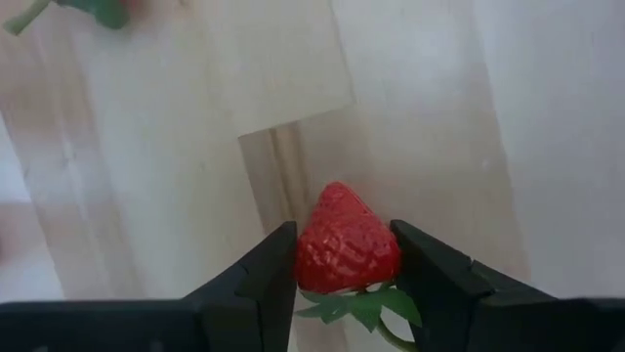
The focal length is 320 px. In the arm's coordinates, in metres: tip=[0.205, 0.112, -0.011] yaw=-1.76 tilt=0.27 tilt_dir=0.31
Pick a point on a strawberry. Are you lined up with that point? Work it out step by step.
Strawberry: pixel (348, 248)
Spot straight below the gripper: (344, 232)
Offset right in the picture ≈ 0.002 m
Offset up in the picture ≈ 0.001 m
Picture right, in the arm's axes = (cos(yaw), sin(yaw)) = (cos(-1.76), sin(-1.76)) = (-0.188, -0.982)
Picture up, in the arm's axes = (-sin(yaw), cos(yaw)) = (0.982, -0.188)
Move = offset right × picture right + offset up × picture up = 0.002 × (-0.188, -0.982) + 0.001 × (0.982, -0.188) = (0.001, -0.002) m
New position = tip + move = (0.205, 0.112) + (0.001, -0.002) = (0.206, 0.110) m
Distance to move = √(0.001² + (-0.002)²) = 0.002 m
Lined up (within 0.02 m)? 0.002 < 0.02, so yes
